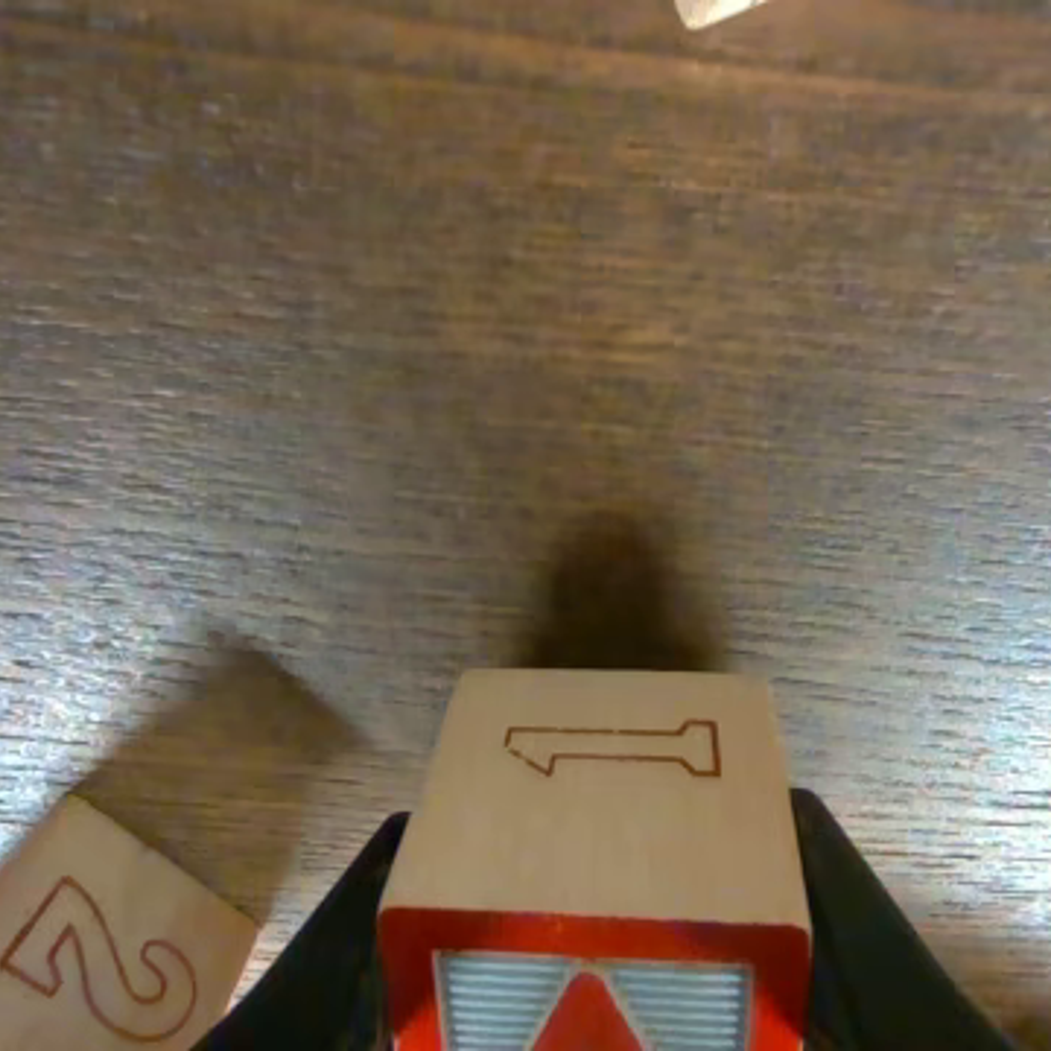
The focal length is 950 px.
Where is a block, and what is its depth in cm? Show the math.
Location: (597, 894)
Edges: (395, 861), (798, 861)
Size in the image = 798 - 395 = 403 px
True size: about 3.3 cm
Depth = focal length * true size / size in the image = 950 * 3.3 / 403 = 7.8 cm
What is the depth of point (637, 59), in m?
0.08
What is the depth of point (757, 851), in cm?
7.8
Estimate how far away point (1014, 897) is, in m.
0.11
